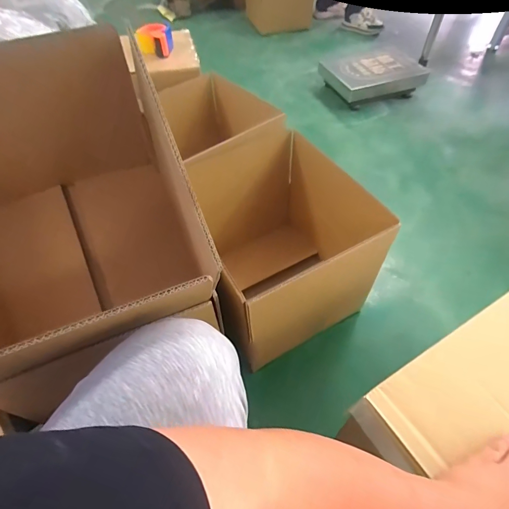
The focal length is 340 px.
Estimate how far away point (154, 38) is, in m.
1.005
